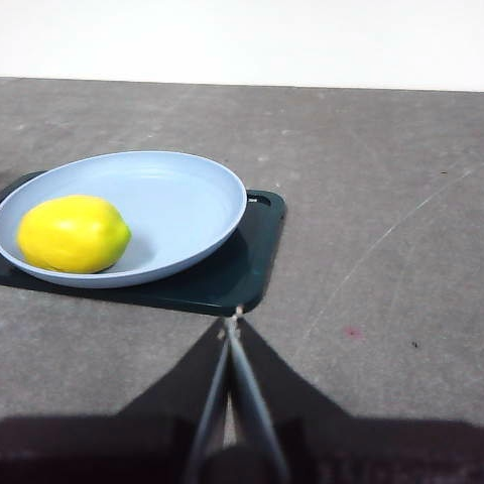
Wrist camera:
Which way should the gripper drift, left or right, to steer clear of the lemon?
right
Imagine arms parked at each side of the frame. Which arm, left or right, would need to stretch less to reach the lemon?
left
